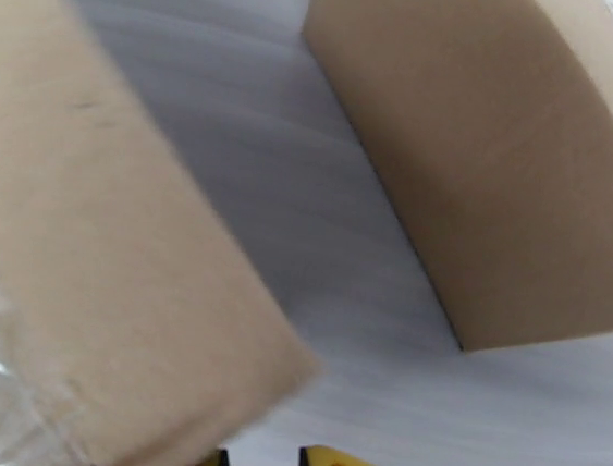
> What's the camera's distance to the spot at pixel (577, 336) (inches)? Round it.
6 in
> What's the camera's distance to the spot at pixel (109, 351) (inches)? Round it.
3 in
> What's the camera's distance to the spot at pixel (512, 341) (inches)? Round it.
8 in
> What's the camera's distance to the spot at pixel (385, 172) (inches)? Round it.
10 in
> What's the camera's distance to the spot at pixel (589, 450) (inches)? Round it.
10 in
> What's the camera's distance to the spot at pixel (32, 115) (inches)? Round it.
3 in
